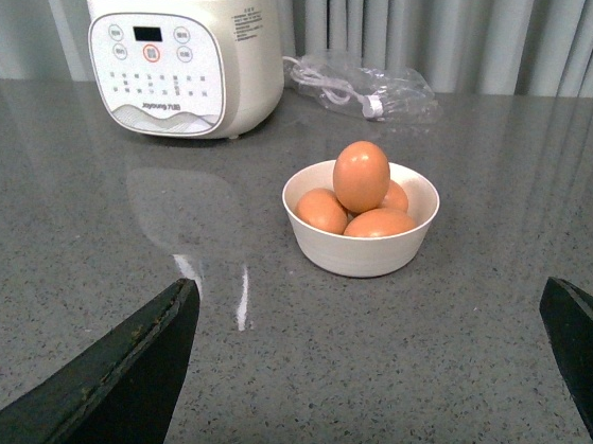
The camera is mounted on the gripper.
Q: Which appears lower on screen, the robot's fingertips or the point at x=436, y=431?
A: The point at x=436, y=431
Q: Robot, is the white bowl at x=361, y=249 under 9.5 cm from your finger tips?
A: Nope
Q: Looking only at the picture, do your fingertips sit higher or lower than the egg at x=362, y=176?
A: Lower
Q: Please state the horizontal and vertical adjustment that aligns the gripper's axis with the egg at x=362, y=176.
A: Right: 1.6 cm, down: 6.8 cm
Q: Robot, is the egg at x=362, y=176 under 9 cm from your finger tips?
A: Nope
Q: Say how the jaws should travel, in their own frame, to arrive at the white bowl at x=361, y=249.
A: Right: 1.4 cm, down: 10.4 cm, forward: 15.3 cm
